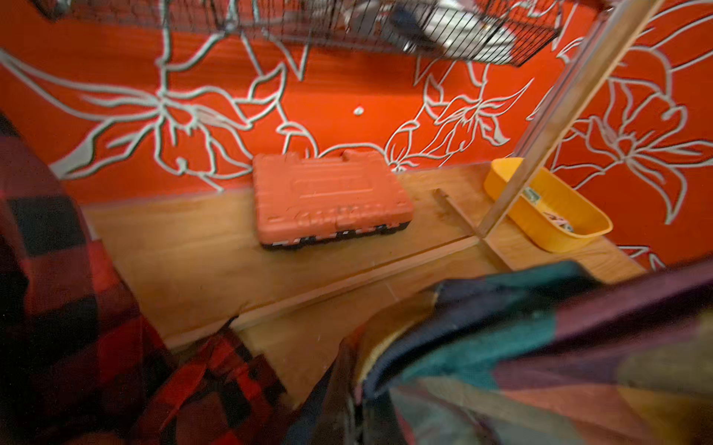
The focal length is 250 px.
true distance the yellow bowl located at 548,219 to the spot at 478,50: 33.0 cm
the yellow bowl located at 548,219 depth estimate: 48.4 cm
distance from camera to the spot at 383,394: 7.1 cm
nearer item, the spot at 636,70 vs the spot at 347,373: the spot at 347,373
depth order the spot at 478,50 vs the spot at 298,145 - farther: the spot at 298,145
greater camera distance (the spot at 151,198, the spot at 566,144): the spot at 566,144
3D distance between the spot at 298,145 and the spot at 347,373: 47.7 cm
